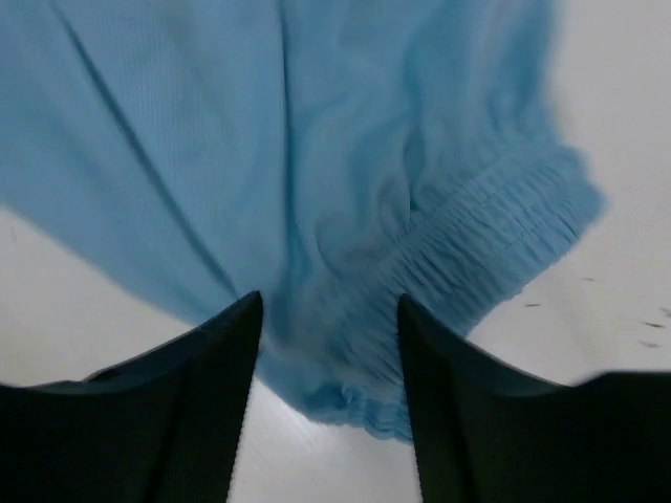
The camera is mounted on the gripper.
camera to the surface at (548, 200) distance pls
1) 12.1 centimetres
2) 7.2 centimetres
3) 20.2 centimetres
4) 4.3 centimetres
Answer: 3
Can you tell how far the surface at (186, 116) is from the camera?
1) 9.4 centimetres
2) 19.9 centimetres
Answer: 2
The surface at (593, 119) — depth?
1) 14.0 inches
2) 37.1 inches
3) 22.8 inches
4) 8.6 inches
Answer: 4
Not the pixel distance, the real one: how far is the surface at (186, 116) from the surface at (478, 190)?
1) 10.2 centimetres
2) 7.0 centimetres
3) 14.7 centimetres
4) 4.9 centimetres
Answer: 3
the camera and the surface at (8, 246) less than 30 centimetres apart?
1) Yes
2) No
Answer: 1
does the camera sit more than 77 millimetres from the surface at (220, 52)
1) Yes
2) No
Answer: 1
